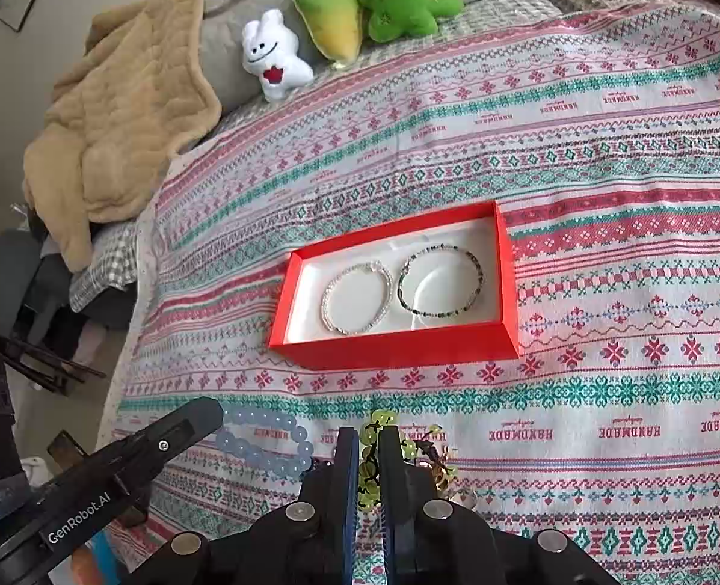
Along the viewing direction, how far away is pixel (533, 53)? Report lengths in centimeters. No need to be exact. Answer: 33 centimeters
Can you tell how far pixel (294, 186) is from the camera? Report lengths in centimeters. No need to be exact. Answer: 48 centimeters
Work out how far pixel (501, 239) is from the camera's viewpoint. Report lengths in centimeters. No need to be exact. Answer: 23 centimeters
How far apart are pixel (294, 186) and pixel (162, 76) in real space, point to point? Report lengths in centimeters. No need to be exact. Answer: 65 centimeters
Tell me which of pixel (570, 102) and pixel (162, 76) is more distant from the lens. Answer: pixel (162, 76)
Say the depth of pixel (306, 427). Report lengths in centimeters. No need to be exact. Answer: 30 centimeters
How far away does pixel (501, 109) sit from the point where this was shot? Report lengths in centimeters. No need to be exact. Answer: 34 centimeters
